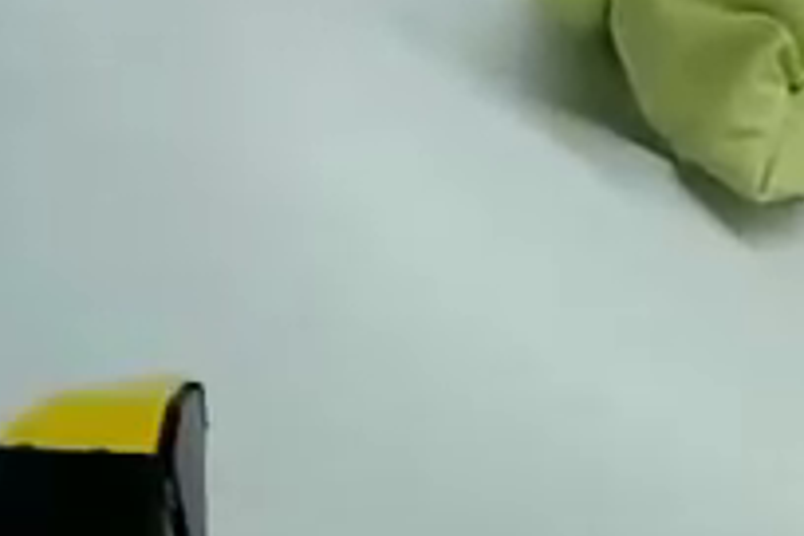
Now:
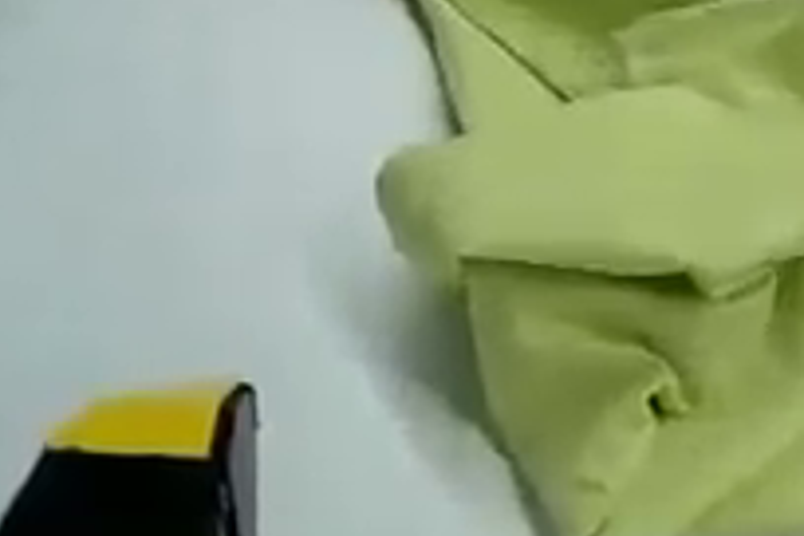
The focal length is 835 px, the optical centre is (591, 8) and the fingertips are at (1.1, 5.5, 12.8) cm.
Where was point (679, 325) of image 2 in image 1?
out of view
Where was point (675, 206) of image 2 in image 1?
out of view
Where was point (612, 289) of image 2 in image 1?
out of view
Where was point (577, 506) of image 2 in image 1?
[743, 154]
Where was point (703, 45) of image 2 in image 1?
out of view
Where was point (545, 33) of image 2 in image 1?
out of view
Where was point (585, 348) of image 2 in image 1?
[716, 18]
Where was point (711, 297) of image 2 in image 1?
out of view
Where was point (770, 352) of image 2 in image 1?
out of view
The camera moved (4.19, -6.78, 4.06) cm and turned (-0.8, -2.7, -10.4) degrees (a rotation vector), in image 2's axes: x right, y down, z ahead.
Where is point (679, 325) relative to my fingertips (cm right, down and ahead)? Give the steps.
Same point in image 1: out of view, so can't triangulate
Depth by eye ≈ 17.3 cm
Right of the camera ≈ 1.9 cm
Down from the camera ≈ 6.9 cm
Offset = (right, down, depth) − fingertips = (1.9, 6.9, 17.3) − (1.1, 5.5, 12.8) = (0.8, 1.4, 4.5) cm
Between the fingers? no
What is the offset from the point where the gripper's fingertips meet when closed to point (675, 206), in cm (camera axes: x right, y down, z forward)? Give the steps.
Same point in image 1: out of view, so can't triangulate
Depth by eye ≈ 17.4 cm
Right of the camera = (x − centre x) × depth / focal length = (675 − 591) × 17.4 / 835 = 1.8 cm
Down from the camera = (y − centre y) × depth / focal length = (206 − 8) × 17.4 / 835 = 4.1 cm
Offset = (right, down, depth) − fingertips = (1.8, 4.1, 17.4) − (1.1, 5.5, 12.8) = (0.7, -1.4, 4.6) cm
Between the fingers? no
